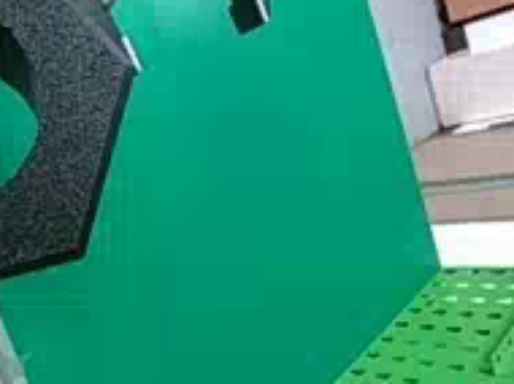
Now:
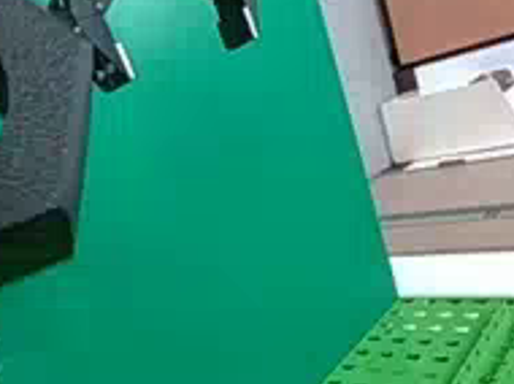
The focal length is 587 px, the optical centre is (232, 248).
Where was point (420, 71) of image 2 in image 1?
[471, 29]
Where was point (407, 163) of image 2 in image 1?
[456, 126]
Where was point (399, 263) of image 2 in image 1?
[441, 232]
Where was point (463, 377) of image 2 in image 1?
[504, 350]
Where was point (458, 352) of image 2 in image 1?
[500, 325]
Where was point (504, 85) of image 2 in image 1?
out of view
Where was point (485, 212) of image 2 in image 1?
out of view
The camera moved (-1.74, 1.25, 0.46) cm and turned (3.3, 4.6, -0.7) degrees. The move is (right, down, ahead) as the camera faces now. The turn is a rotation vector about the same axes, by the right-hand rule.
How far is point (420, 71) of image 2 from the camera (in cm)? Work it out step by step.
In image 1: (471, 29)
Lens distortion: small
With the camera's turn undone = (471, 29) rotated by (-3.3, -4.6, 0.7) degrees = (416, 75)
Disparity in x = 416 - 420 = -4 px, too small to triangulate
Estimated depth ≈ 298.2 cm
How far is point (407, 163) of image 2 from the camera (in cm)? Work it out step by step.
In image 1: (456, 126)
Lens distortion: small
With the camera's turn undone = (456, 126) rotated by (-3.3, -4.6, 0.7) degrees = (403, 166)
Disparity in x = 403 - 407 = -4 px, too small to triangulate
Estimated depth ≈ 284.8 cm
